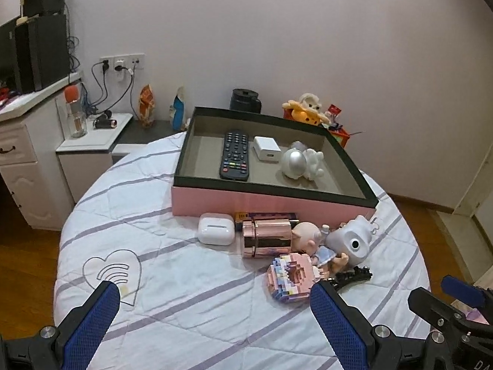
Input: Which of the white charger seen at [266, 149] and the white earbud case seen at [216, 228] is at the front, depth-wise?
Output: The white earbud case
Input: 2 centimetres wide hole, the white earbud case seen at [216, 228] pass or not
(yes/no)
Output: No
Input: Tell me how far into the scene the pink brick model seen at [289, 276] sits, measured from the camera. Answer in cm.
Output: 22.3 centimetres
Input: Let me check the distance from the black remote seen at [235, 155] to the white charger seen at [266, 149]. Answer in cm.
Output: 6.0 centimetres
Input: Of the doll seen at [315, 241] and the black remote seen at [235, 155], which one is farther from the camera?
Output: The black remote
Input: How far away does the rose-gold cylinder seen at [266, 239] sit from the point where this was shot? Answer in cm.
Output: 23.3 centimetres
